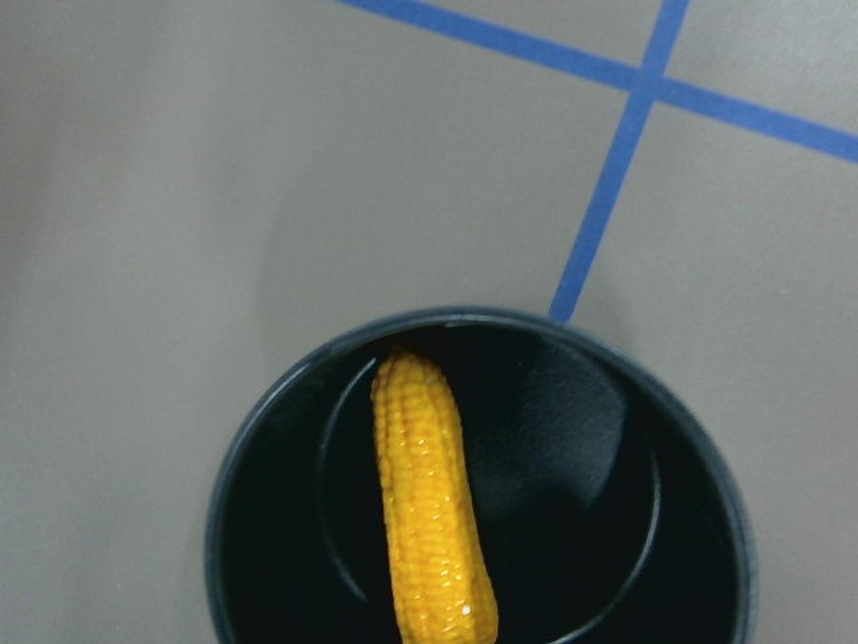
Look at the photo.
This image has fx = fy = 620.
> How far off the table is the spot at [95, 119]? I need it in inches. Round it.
0
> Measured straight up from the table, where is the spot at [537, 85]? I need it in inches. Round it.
0
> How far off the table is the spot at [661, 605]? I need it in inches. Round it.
1
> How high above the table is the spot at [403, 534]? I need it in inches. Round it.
2
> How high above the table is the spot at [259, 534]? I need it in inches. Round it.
2
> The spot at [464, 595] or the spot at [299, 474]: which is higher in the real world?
spot at [464, 595]
